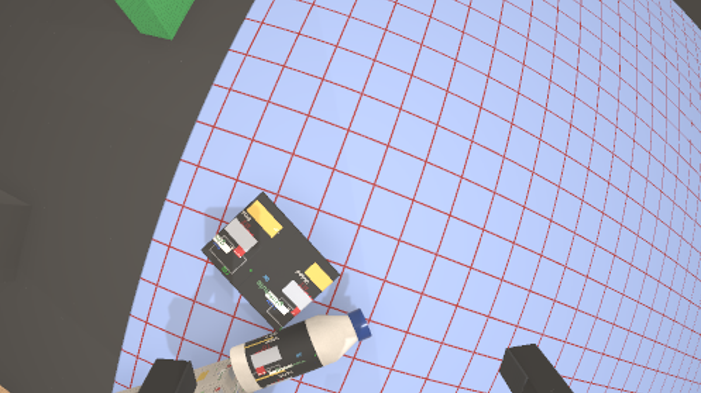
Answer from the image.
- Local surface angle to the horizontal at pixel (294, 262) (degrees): 0 deg
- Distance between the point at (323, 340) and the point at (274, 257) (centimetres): 8.6 centimetres
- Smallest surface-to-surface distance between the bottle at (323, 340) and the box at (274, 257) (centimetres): 0.7 centimetres
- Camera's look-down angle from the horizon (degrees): 81 deg
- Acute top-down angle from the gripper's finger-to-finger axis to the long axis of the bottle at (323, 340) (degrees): 21 deg
